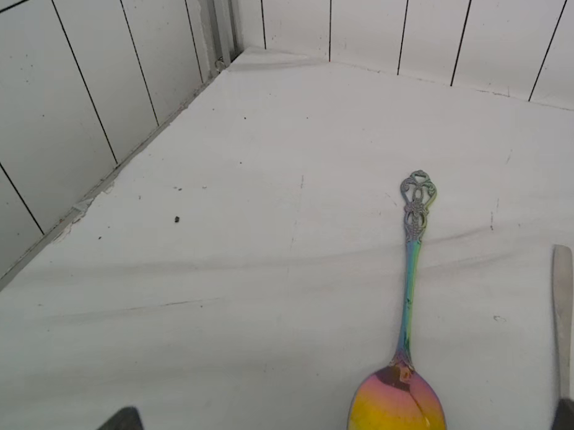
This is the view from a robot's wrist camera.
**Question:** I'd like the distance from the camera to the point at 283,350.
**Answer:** 216 millimetres.

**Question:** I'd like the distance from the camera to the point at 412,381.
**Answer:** 183 millimetres.

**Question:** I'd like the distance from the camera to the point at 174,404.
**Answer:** 203 millimetres.

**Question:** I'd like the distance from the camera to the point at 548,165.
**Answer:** 297 millimetres.

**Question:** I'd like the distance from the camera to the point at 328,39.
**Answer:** 414 millimetres.

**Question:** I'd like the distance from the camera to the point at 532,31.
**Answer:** 330 millimetres.

